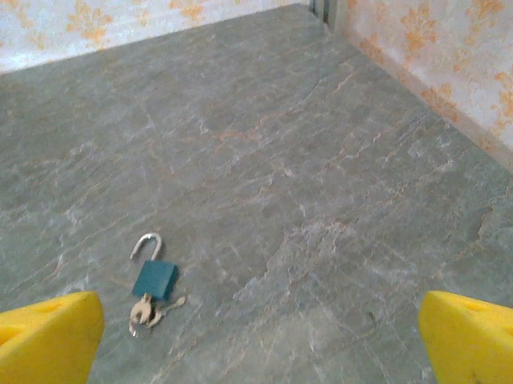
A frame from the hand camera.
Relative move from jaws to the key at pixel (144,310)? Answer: 3.0 in left, 3.4 in down, 3.1 in forward
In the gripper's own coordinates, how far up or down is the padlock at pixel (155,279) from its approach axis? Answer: 2.9 in down
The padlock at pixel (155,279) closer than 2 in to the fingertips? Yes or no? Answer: no
